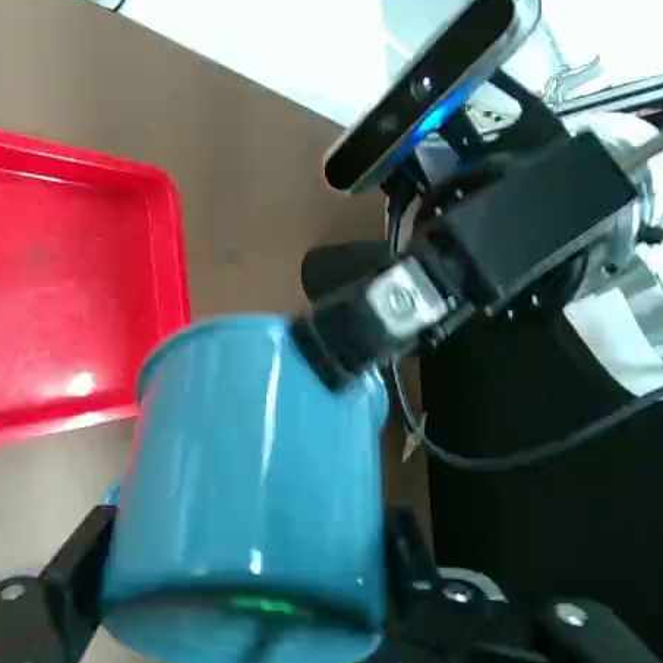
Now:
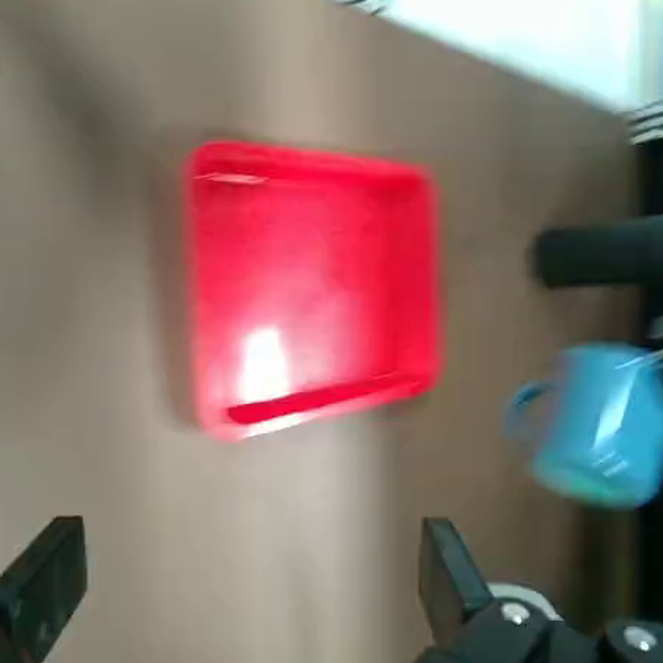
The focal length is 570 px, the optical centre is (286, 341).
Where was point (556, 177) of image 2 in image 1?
[319, 200]
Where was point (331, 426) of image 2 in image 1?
[59, 446]
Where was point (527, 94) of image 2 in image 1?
[282, 119]
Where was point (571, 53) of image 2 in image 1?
[322, 87]
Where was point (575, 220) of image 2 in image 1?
[342, 242]
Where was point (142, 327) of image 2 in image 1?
out of view
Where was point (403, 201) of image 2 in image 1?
[136, 200]
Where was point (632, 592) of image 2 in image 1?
hidden
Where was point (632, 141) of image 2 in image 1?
hidden
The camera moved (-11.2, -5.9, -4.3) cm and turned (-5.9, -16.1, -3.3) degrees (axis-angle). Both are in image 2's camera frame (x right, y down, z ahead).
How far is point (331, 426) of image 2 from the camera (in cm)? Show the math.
Match in image 1: (59, 446)
Lens distortion: small
Corrected for the turn = (59, 446) rotated by (5.9, 16.1, 3.3) degrees = (228, 373)
Parallax in x = 228 - 331 = -103 px
Pixels from centre = 228 - 286 = -58 px
Depth = (focal length × move right - pixels from centre × move ahead) / parallax = (570 × (-11.2) - (-58) × (-4.3)) / (-103) = (-6384 - 249.4) / (-103) = -6633.4 / (-103) = 64.4 cm
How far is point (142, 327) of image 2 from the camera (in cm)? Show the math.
Match in image 1: out of view, so can't triangulate
Depth by eye ≈ 48.7 cm
